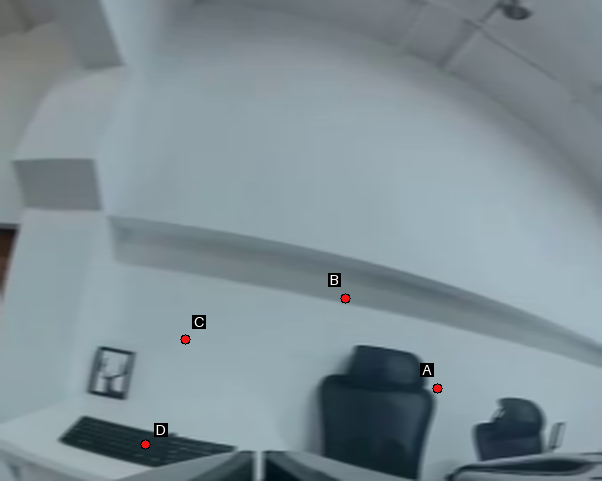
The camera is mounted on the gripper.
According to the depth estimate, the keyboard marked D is 17 in from the camera.
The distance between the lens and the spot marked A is 45 in.
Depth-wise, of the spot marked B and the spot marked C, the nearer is the spot marked C.
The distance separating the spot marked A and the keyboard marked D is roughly 52 in.
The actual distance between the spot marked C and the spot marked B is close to 29 in.
